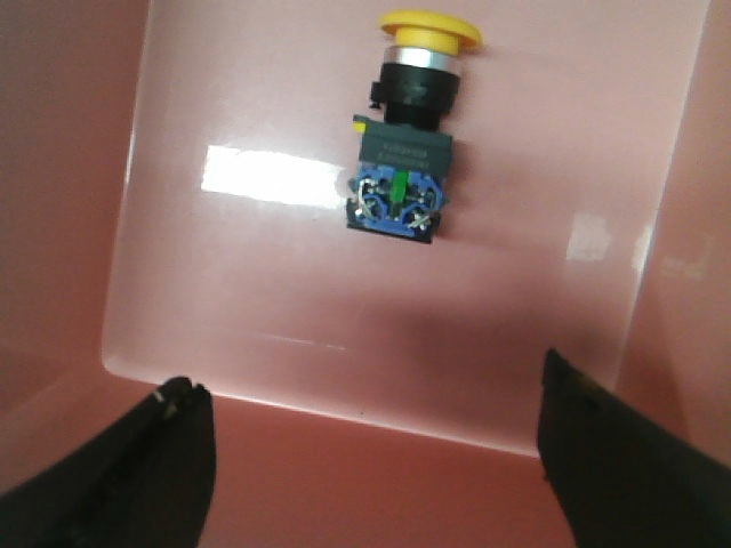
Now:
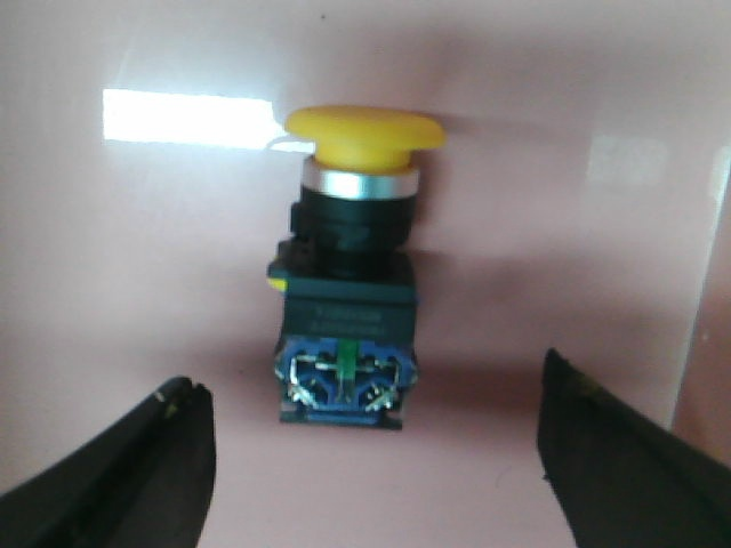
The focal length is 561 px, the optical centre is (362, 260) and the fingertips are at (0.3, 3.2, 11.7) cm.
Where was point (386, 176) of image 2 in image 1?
[442, 55]
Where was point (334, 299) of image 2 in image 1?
[396, 139]
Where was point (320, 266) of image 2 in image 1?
[389, 119]
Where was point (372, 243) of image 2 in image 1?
[427, 101]
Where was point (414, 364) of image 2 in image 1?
[444, 195]
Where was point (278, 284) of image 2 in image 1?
[358, 127]
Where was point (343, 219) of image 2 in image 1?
[409, 80]
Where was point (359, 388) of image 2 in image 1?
[405, 209]
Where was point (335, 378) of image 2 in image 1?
[389, 200]
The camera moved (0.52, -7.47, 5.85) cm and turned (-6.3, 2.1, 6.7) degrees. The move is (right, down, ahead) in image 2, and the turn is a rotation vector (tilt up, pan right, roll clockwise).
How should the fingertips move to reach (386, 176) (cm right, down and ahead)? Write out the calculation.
In image 1: (442, 55)
Lens distortion: small
Corrected for the turn = (442, 55) rotated by (6.3, -2.1, -6.7) degrees = (395, -24)
Shift in y = -24 − 176 = -200 px
Pixels from centre = -24 − 260 = -284 px
Depth = (focal length × move down − pixels from centre × move ahead) ÷ shift = (561 × (-7.47) − (-284) × 5.85) ÷ (-200) = (-4190.67 − (-1661.4)) ÷ (-200) = -2529.27 ÷ (-200) = 12.6 cm
Right of the camera = (x − centre x) × depth ÷ focal length = (386 − 362) × 12.6 ÷ 561 = 0.5 cm
Down from the camera = (y − centre y) × depth ÷ focal length = (176 − 260) × 12.6 ÷ 561 = -1.9 cm
From the fingertips = (right, down, depth) − fingertips = (0.5, -1.9, 12.6) − (0.3, 3.2, 11.7) = (0.2, -5.1, 0.9) cm
Would the fingertips close on that exact spot? no
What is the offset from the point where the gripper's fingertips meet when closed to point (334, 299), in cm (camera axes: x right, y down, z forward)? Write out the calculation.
In image 1: (396, 139)
Lens distortion: small
Corrected for the turn = (396, 139) rotated by (6.3, -2.1, -6.7) degrees = (358, 71)
Shift in y = 71 − 299 = -228 px
Pixels from centre = 71 − 260 = -189 px
Depth = (focal length × move down − pixels from centre × move ahead) ÷ shift = (561 × (-7.47) − (-189) × 5.85) ÷ (-228) = (-4190.67 − (-1105.65)) ÷ (-228) = -3085.02 ÷ (-228) = 13.5 cm
Right of the camera = (x − centre x) × depth ÷ focal length = (334 − 362) × 13.5 ÷ 561 = -0.7 cm
Down from the camera = (y − centre y) × depth ÷ focal length = (299 − 260) × 13.5 ÷ 561 = 0.9 cm
From the fingertips = (right, down, depth) − fingertips = (-0.7, 0.9, 13.5) − (0.3, 3.2, 11.7) = (-1.0, -2.3, 1.8) cm
Would the fingertips close on that exact spot? no
